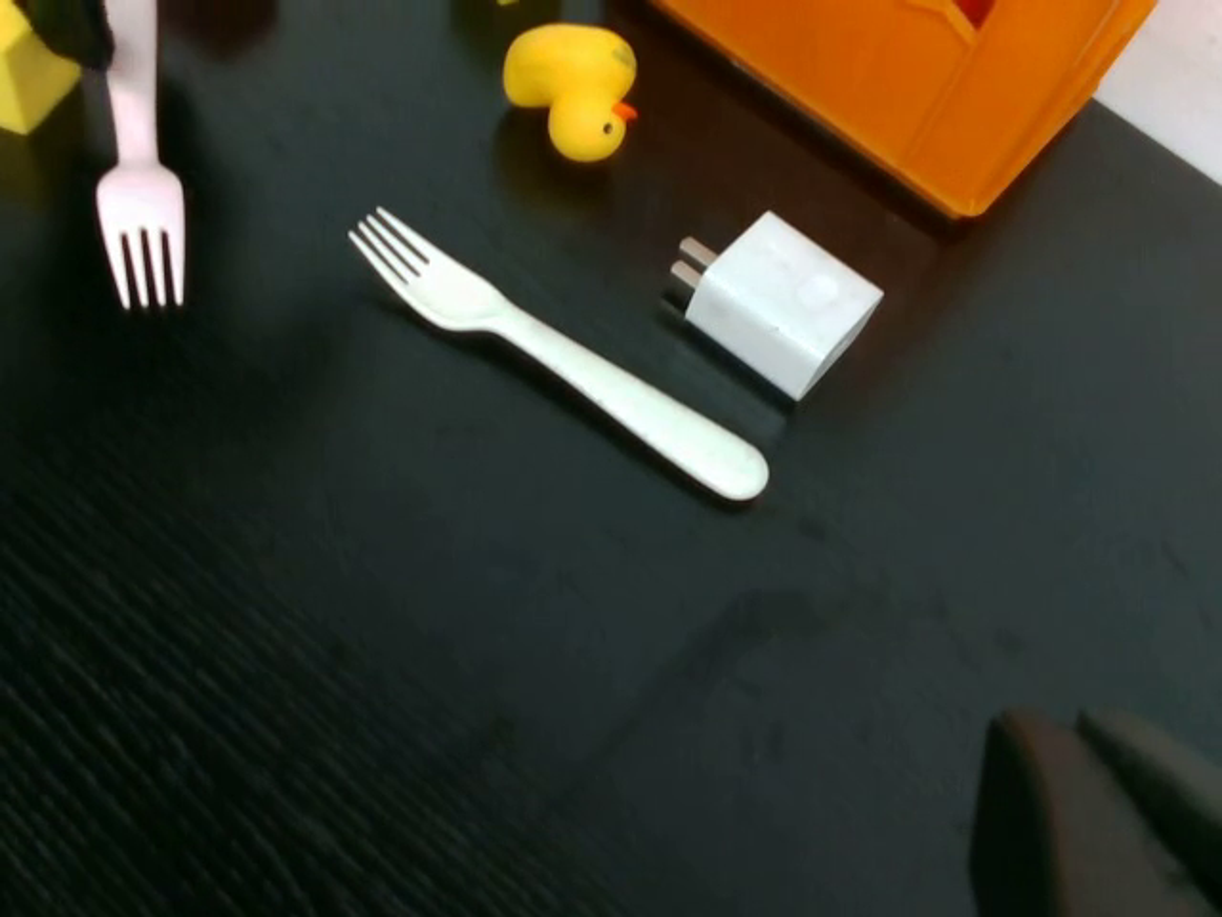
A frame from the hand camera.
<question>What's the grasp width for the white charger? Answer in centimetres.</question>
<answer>4.8 centimetres</answer>
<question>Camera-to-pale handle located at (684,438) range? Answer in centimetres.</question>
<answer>39.0 centimetres</answer>
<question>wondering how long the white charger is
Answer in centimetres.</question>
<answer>6.8 centimetres</answer>
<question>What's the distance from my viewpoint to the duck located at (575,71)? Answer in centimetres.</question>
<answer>43.1 centimetres</answer>
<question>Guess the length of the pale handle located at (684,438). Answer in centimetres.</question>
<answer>10.8 centimetres</answer>
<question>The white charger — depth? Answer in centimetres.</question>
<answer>40.0 centimetres</answer>
